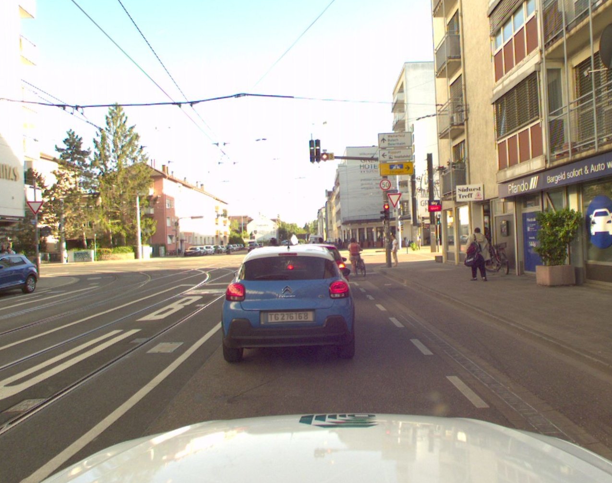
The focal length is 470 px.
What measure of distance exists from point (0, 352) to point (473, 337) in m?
7.06

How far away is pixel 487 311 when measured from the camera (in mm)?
8521

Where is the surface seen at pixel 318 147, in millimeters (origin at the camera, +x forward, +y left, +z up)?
(23104, -695, 4614)

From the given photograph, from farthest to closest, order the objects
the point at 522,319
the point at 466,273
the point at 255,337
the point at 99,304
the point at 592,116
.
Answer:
1. the point at 466,273
2. the point at 99,304
3. the point at 592,116
4. the point at 522,319
5. the point at 255,337

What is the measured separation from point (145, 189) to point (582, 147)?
57.2m

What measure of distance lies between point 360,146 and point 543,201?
62443 mm

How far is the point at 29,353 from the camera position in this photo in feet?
23.4

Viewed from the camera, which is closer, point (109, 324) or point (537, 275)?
point (109, 324)

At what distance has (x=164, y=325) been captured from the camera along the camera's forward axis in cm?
893

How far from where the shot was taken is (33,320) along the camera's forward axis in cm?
1062

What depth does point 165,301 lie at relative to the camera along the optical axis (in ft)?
43.2

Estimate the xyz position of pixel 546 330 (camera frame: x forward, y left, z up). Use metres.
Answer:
(6.57, -3.50, -1.27)

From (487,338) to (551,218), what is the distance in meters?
5.74

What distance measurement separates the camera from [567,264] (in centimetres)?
1112

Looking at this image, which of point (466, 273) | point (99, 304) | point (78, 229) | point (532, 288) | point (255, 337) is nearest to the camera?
point (255, 337)

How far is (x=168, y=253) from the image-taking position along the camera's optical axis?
69403 millimetres

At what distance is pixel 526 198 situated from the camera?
14.3 metres

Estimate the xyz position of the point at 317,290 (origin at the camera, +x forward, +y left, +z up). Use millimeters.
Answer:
(5768, -151, -602)

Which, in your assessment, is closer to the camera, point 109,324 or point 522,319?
point 522,319

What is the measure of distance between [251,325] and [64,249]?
6060 centimetres

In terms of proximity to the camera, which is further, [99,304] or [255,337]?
[99,304]

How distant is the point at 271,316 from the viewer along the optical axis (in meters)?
5.67

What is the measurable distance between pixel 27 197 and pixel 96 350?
77.4 feet
